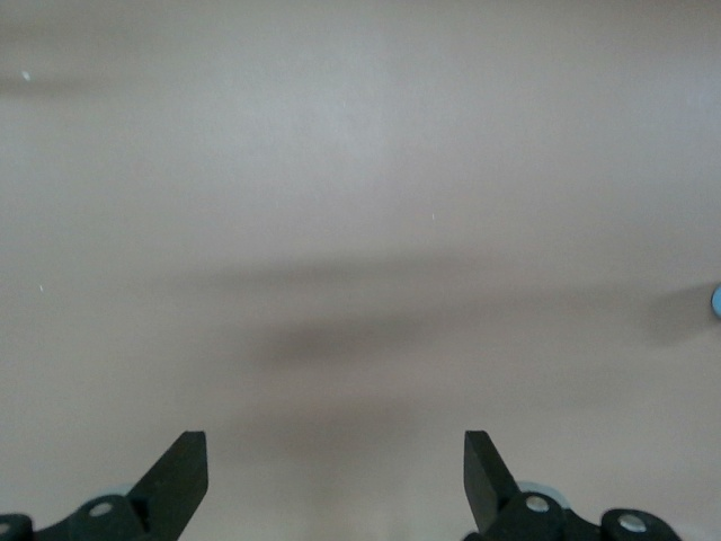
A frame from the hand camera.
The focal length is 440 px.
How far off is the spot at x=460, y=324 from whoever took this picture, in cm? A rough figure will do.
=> 59 centimetres.
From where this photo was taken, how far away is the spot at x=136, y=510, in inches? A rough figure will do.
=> 4 inches.
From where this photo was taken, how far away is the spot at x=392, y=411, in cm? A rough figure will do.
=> 61 centimetres.
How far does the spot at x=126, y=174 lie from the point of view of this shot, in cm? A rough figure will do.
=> 51 centimetres.
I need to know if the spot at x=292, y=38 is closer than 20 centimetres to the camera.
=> No.
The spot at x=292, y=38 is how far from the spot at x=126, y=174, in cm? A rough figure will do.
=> 25 centimetres.
